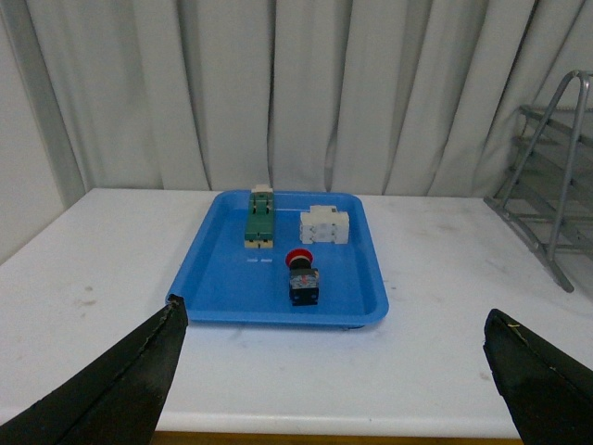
Find: distance between gripper tips and the blue tray at pixel column 214, row 288. Use cm. Round it. Say it as you would aloud.
forty-two centimetres
